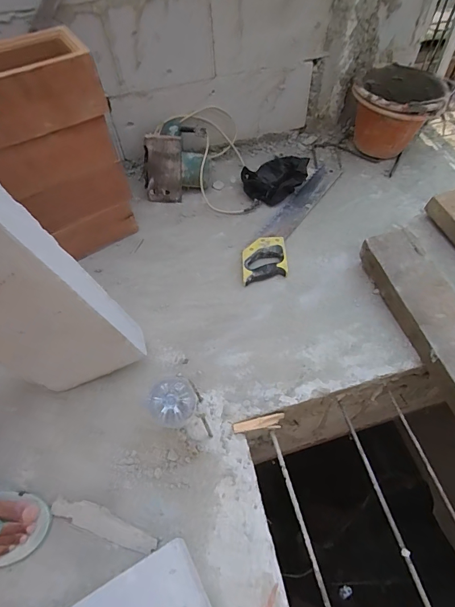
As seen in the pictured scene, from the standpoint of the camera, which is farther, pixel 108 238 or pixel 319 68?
pixel 319 68

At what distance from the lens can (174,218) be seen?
1069 mm

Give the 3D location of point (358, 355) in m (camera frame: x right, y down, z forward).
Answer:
(0.278, 0.109, 0.761)

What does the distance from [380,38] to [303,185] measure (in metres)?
0.49

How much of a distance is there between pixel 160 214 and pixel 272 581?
910 millimetres

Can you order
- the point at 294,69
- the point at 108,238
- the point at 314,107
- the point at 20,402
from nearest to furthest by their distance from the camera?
the point at 20,402
the point at 108,238
the point at 294,69
the point at 314,107

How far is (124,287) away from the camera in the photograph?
89.6 cm

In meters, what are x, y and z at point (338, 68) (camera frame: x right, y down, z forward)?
(0.325, -0.692, 1.057)

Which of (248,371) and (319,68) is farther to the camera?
(319,68)

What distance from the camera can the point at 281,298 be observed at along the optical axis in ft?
2.79

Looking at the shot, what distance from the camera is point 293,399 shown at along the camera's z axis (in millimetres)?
715

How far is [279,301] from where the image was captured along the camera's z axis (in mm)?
848

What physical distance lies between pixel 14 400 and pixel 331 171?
3.411 feet

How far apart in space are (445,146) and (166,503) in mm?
1297

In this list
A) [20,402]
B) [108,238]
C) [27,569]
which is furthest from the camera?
[108,238]

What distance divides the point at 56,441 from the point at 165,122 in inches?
34.49

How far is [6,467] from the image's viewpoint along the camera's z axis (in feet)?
2.25

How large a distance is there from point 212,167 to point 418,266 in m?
0.68

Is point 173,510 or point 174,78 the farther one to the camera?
point 174,78

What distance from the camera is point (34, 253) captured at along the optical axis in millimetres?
468

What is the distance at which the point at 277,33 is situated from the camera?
3.127 feet

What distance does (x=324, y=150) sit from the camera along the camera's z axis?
1.16 metres

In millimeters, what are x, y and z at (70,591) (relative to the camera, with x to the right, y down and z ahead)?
(-246, 450, 562)
